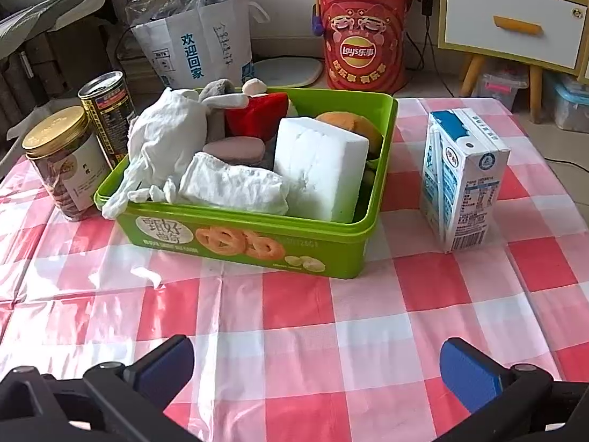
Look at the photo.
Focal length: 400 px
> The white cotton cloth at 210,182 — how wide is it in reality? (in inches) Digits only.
1.3
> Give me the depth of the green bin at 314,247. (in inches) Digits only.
11.7
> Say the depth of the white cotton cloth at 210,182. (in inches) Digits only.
11.4
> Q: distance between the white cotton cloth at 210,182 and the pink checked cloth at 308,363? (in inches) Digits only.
5.9
